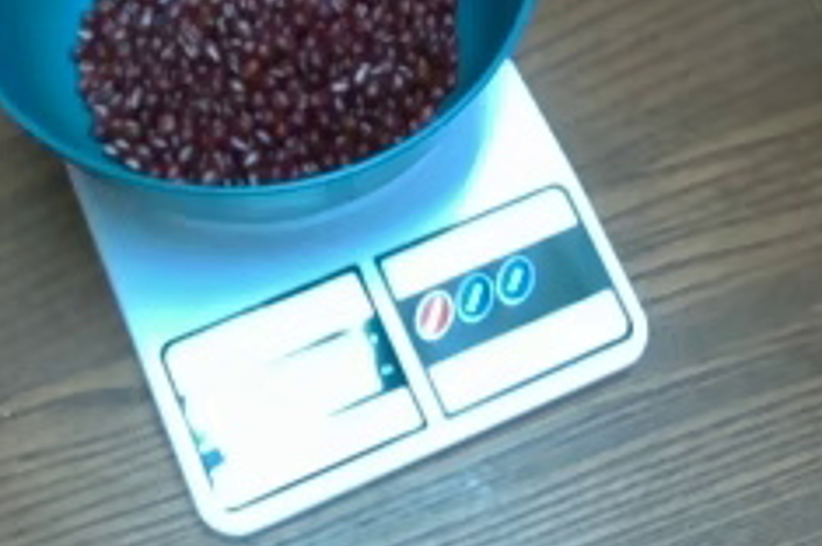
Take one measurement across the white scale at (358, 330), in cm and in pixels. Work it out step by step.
Physical size ≈ 15.0 cm
Opposite edges: (142, 361), (574, 179)
Apparent size = sqrt((574 - 142)^2 + (361 - 179)^2) = 469 px
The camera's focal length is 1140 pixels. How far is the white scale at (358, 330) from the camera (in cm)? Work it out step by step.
Distance from the camera = focal length * physical size / apparent size = 1140 * 15.0 / 469 = 36.5 cm
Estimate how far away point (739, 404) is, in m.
0.368
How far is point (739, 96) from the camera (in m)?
0.412
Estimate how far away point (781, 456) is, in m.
0.361
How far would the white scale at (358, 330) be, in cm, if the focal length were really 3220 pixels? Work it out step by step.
Distance from the camera = focal length * physical size / apparent size = 3220 * 15.0 / 469 = 103.0 cm
